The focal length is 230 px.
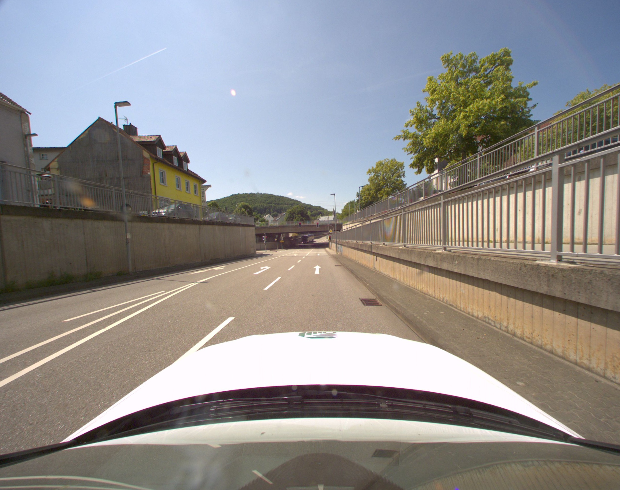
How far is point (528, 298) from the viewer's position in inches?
119

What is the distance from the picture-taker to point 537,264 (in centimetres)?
277

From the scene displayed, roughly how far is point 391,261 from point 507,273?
554 centimetres

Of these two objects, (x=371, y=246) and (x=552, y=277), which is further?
(x=371, y=246)

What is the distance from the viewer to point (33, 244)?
804cm

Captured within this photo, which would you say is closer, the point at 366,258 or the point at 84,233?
the point at 84,233

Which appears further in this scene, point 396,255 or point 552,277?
point 396,255

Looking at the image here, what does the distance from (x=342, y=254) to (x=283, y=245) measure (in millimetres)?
49369

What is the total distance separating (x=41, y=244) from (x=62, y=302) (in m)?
3.67

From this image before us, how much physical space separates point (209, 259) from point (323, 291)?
16.5m

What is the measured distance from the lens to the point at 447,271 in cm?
495

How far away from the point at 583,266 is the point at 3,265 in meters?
13.4

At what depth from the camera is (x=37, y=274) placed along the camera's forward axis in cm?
812

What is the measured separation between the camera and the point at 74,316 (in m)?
5.11

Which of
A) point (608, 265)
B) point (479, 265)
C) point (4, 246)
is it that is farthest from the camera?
point (4, 246)

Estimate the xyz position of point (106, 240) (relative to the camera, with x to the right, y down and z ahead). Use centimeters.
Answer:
(-969, -15, 1081)

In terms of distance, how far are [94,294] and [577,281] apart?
1096cm

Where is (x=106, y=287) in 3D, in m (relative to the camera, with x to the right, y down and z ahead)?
(-7.78, 1.63, 8.69)

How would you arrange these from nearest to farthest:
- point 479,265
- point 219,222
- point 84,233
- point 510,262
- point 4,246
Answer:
point 510,262 → point 479,265 → point 4,246 → point 84,233 → point 219,222

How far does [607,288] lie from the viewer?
6.91 ft

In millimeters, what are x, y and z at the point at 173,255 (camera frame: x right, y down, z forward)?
(-9554, 767, 15764)

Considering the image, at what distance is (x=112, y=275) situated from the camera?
36.2 feet

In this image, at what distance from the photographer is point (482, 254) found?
3.91m
